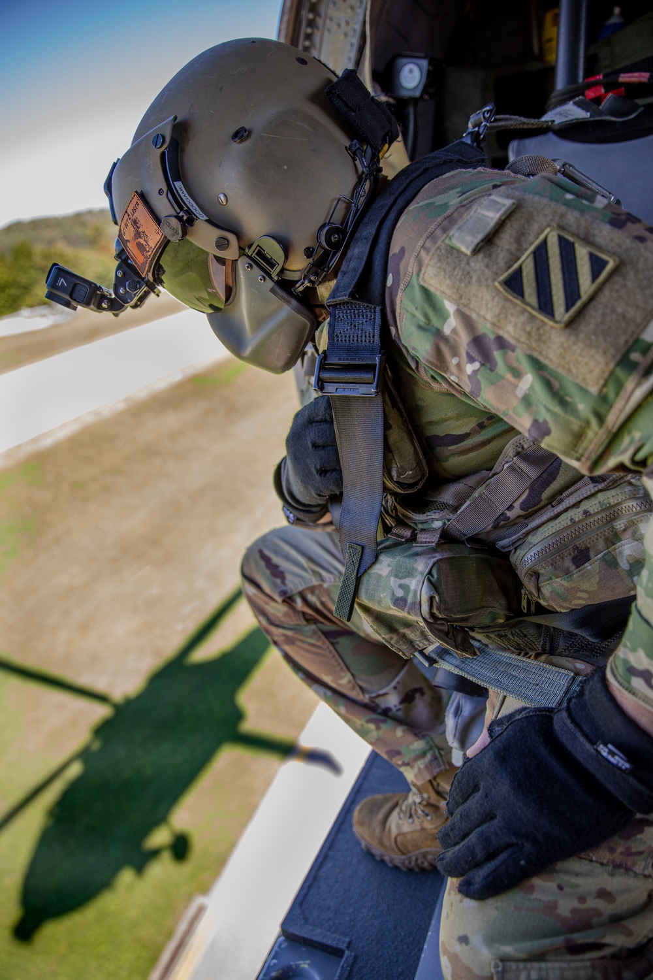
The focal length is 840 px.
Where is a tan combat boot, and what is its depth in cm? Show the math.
Position in the image: (405, 824)
Opposite edges: (369, 852), (456, 771)
Span in pixels = sqrt((456 - 369)^2 + (852 - 771)^2) = 119 px
Real span: about 16.0 cm
Distance = focal length * real span / span in pixels = 840 * 16.0 / 119 = 112.9 cm
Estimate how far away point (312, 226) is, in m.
0.904
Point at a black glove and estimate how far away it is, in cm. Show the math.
Position in the image: (311, 462)
Opposite edges: (305, 519), (318, 396)
Span in pixels = sqrt((318 - 305)^2 + (519 - 396)^2) = 124 px
Real span: about 14.3 cm
Distance = focal length * real span / span in pixels = 840 * 14.3 / 124 = 96.9 cm
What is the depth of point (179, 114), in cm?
92.4
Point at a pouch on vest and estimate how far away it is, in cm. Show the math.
Position in the image: (437, 595)
Opposite edges: (356, 599), (519, 589)
Span in pixels = sqrt((519 - 356)^2 + (599 - 589)^2) = 163 px
Real span: about 17.2 cm
Distance = focal length * real span / span in pixels = 840 * 17.2 / 163 = 88.6 cm
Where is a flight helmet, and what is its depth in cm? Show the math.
Position in the image: (249, 188)
Opposite edges: (219, 338), (281, 44)
Span in pixels = sqrt((281 - 219)^2 + (338 - 44)^2) = 300 px
Real span: about 32.7 cm
Distance = focal length * real span / span in pixels = 840 * 32.7 / 300 = 91.6 cm
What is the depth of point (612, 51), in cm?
138.3
